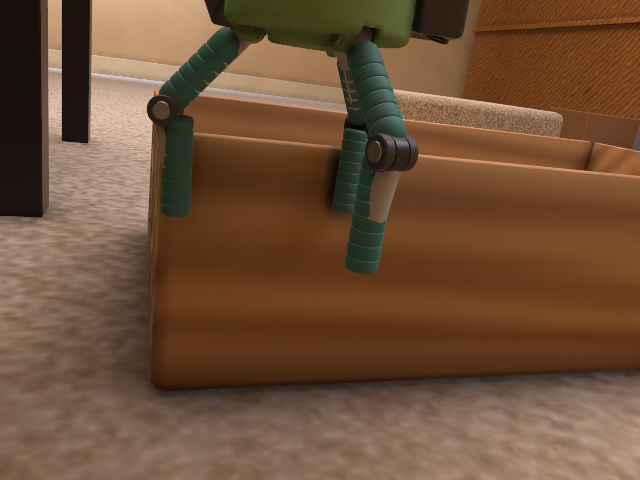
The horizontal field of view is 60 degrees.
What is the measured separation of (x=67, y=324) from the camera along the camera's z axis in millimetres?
406

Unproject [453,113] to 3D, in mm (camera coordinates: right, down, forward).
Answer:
(565, -536, 2339)

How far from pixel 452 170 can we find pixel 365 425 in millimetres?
166

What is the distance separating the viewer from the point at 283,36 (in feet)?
0.763

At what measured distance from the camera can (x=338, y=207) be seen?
1.043 ft

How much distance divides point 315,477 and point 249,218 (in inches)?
5.69

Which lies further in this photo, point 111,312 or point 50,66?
point 50,66

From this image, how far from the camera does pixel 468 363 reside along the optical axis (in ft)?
1.314

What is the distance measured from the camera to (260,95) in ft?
13.208

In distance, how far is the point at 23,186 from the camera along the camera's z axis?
0.619 m

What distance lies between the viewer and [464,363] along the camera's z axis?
1.311ft

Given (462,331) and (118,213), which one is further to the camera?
(118,213)

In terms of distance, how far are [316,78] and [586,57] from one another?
1971 millimetres

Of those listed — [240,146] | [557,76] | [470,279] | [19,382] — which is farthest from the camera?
[557,76]

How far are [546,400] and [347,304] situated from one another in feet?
0.542

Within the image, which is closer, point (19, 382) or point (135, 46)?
point (19, 382)

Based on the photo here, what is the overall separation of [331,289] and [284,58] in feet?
13.865

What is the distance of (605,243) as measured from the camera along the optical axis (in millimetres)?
403

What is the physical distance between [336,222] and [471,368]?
0.160m

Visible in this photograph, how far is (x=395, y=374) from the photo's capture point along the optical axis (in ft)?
1.262

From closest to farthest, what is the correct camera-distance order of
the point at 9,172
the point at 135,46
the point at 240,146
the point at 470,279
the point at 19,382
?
the point at 240,146 < the point at 19,382 < the point at 470,279 < the point at 9,172 < the point at 135,46

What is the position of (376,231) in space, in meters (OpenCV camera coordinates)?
(0.022, -0.003, 0.217)

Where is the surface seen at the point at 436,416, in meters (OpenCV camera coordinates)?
(0.075, 0.113, 0.355)
